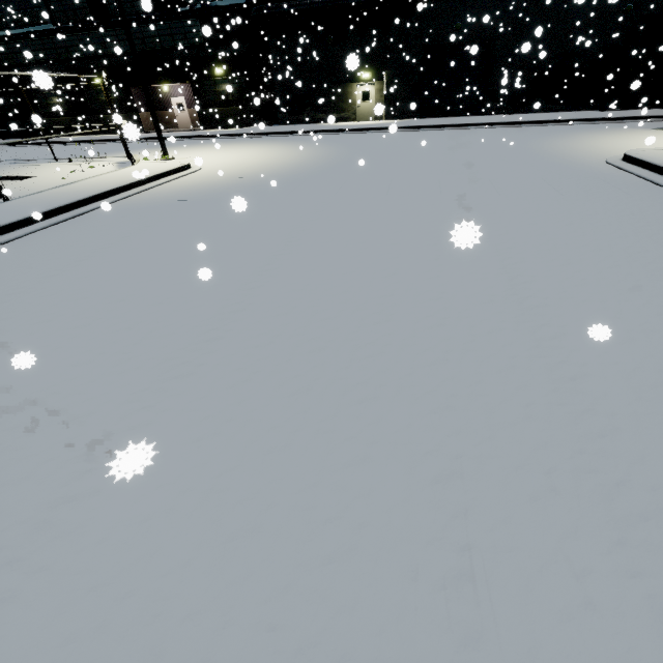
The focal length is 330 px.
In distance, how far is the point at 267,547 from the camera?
2.08 meters

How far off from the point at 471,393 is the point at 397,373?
698mm

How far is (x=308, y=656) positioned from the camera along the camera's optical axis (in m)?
1.67

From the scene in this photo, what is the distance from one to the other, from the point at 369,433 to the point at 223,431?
1245 millimetres

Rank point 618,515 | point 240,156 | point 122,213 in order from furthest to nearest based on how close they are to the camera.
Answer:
point 240,156, point 122,213, point 618,515

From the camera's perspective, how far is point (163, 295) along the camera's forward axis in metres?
4.89

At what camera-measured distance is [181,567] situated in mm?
2023

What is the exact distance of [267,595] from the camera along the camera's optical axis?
6.21 feet

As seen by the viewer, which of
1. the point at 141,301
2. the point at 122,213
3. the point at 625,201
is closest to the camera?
the point at 141,301

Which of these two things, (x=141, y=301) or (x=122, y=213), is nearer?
(x=141, y=301)

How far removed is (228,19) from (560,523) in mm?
35237

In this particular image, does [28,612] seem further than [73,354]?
No

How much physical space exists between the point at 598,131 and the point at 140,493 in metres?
23.3

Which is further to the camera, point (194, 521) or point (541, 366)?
point (541, 366)

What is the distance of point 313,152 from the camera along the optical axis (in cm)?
1590

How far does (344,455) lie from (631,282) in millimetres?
4668

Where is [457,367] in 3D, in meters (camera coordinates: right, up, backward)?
(1.26, -0.36, -3.31)

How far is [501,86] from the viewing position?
24.3 m

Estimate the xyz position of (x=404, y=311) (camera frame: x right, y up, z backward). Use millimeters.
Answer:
(925, 256, -4199)

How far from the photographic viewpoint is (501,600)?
5.95 feet

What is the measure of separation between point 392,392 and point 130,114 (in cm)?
3969

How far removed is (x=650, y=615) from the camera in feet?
5.67

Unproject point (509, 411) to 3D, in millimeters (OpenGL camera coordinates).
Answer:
(1526, -690, -2848)
